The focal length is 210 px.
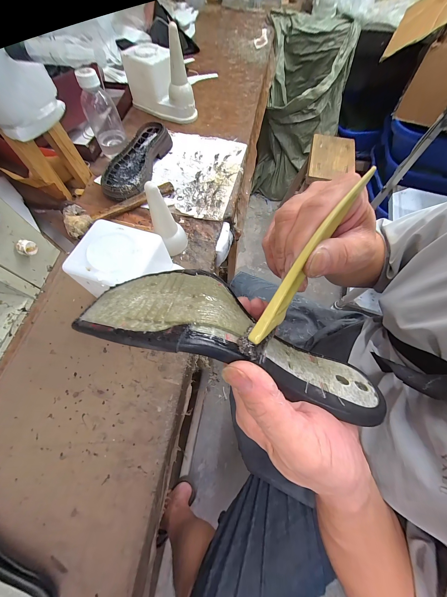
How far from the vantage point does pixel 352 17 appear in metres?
0.843

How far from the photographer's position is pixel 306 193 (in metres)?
0.147

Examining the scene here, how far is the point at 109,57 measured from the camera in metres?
0.746

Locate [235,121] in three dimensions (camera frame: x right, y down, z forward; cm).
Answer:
(3.7, -52.8, 62.4)

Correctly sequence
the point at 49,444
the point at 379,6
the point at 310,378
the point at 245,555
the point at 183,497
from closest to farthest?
the point at 310,378 → the point at 49,444 → the point at 245,555 → the point at 183,497 → the point at 379,6

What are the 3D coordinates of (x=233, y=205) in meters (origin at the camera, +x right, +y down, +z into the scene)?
(0.023, -0.218, 0.490)

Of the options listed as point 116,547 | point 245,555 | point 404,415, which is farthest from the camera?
point 245,555

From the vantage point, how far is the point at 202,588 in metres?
0.322

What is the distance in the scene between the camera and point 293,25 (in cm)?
88.4

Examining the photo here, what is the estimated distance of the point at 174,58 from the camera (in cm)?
52.2

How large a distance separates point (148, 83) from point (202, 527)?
115.8 cm

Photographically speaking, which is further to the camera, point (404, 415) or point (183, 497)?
point (183, 497)

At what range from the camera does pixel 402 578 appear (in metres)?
0.170

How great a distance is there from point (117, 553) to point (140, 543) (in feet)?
0.084

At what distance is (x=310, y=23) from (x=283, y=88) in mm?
213

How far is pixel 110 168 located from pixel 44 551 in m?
0.657

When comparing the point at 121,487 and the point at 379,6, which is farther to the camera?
the point at 379,6

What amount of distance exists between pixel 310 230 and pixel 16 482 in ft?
1.502

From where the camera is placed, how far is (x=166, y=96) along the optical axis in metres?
0.596

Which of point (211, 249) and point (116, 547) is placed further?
point (211, 249)

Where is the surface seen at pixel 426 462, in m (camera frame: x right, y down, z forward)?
(0.171, 0.137, 0.175)

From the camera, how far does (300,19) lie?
2.870 feet

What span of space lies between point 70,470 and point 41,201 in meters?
0.513
